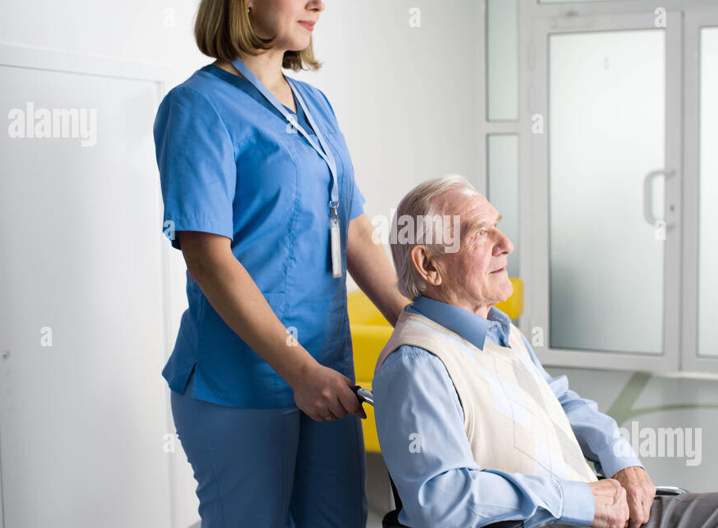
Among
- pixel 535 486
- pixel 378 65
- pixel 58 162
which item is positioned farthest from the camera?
pixel 378 65

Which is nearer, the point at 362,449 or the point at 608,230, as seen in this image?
the point at 362,449

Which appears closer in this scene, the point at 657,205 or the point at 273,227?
the point at 273,227

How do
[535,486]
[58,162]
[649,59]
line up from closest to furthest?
[535,486], [58,162], [649,59]

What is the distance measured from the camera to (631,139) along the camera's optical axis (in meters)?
6.19

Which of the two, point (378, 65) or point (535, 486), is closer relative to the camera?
point (535, 486)

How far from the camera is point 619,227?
247 inches

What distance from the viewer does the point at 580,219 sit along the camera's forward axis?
6.38 m

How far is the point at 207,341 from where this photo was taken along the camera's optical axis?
1.85 m

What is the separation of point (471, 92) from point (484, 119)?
0.21 metres

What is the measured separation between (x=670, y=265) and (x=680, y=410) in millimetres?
1230

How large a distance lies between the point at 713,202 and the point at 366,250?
4.48 metres

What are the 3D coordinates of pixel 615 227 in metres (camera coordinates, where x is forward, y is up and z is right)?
(6.30, 0.24, 1.69)

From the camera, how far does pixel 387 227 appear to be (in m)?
4.90

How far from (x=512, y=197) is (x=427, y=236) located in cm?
479

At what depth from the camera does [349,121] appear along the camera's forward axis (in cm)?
458

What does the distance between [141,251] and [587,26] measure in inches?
158

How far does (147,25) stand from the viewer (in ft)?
10.3

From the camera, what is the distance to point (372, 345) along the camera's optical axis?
351 cm

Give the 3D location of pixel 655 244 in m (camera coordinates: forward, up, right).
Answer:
(6.20, 0.13, 1.93)

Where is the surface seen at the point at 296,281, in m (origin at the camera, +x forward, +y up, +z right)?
(1.88, -0.03, -0.12)

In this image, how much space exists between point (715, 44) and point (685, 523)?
15.4ft

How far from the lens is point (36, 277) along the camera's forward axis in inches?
106
